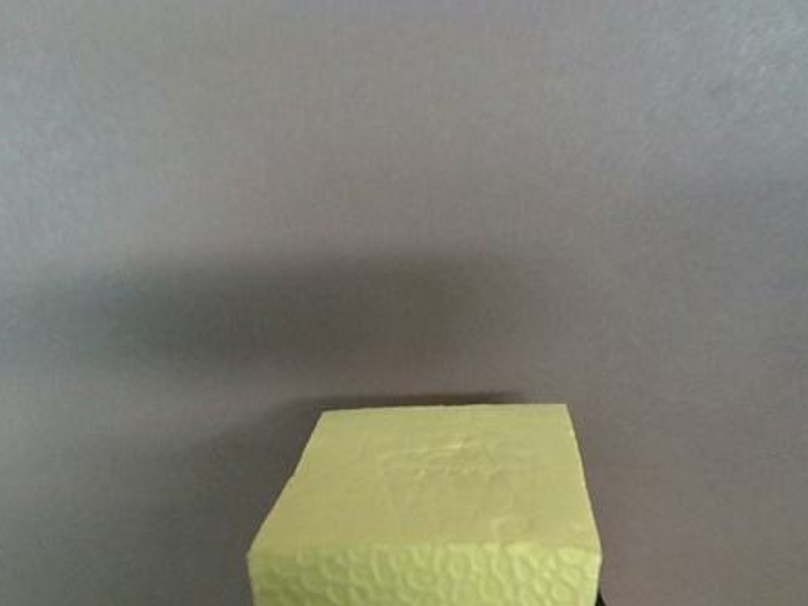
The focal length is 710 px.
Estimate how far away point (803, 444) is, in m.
0.204
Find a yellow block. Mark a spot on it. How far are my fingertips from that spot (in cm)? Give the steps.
Where the fingertips would meet: at (443, 575), depth ≈ 16.4 cm
Yellow block: at (423, 561), depth ≈ 11.1 cm
Forward = object depth − fingertip depth = 11.1 − 16.4 = -5.3 cm
Right of the fingertips ≈ 0.0 cm
Down from the fingertips ≈ -2.2 cm
Straight-line distance = √(forward² + right² + down²) = √((-5.3)² + 0.0² + (-2.2)²) = 5.7 cm
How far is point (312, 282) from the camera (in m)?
0.203
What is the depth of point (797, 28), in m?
0.181
